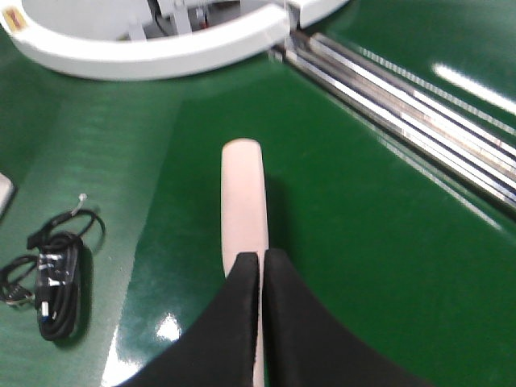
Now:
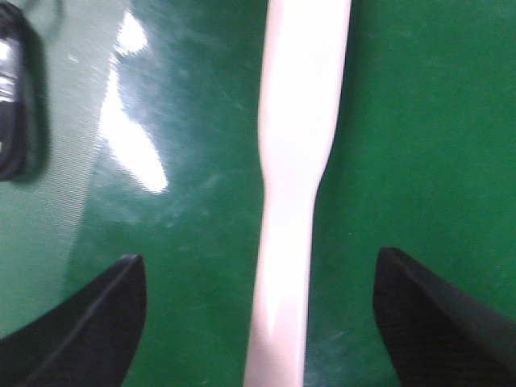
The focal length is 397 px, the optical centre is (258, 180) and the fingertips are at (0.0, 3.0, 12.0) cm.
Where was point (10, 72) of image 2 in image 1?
[69, 267]
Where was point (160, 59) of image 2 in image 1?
[164, 248]
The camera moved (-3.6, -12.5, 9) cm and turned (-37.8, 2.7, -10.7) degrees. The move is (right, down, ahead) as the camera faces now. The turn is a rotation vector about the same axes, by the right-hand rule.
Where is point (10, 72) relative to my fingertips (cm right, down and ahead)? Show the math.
Same point in image 1: (69, 267)
Lens distortion: small
With the camera's turn undone = (69, 267) rotated by (37.8, -2.7, 10.7) degrees = (34, -56)
Parallax in y = -56 - 72 = -128 px
Pixels from centre = -56 - 180 = -236 px
Depth = (focal length * move down - pixels from centre * move ahead) / parallax = (397 * (-12.5) - (-236) * 9) / (-128) = (-4962.5 - (-2124)) / (-128) = -2838.5 / (-128) = 22.2 cm
Right of the camera = (x - centre x) * depth / focal length = (10 - 258) * 22.2 / 397 = -13.9 cm
Down from the camera = (y - centre y) * depth / focal length = (72 - 180) * 22.2 / 397 = -6.0 cm
From the fingertips = (right, down, depth) - fingertips = (-13.9, -6.0, 22.2) - (0.0, 3.0, 12.0) = (-13.9, -9.0, 10.2) cm
If I closed now, would that point be between the fingertips? no
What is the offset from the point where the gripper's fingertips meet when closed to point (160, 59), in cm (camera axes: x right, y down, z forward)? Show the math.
Same point in image 1: (164, 248)
Lens distortion: small
With the camera's turn undone = (164, 248) rotated by (37.8, -2.7, 10.7) degrees = (144, -57)
Parallax in y = -57 - 59 = -116 px
Pixels from centre = -57 - 180 = -237 px
Depth = (focal length * move down - pixels from centre * move ahead) / parallax = (397 * (-12.5) - (-237) * 9) / (-116) = (-4962.5 - (-2133)) / (-116) = -2829.5 / (-116) = 24.4 cm
Right of the camera = (x - centre x) * depth / focal length = (160 - 258) * 24.4 / 397 = -6.0 cm
Down from the camera = (y - centre y) * depth / focal length = (59 - 180) * 24.4 / 397 = -7.4 cm
From the fingertips = (right, down, depth) - fingertips = (-6.0, -7.4, 24.4) - (0.0, 3.0, 12.0) = (-6.0, -10.4, 12.4) cm
If I closed now, would that point be between the fingertips? no
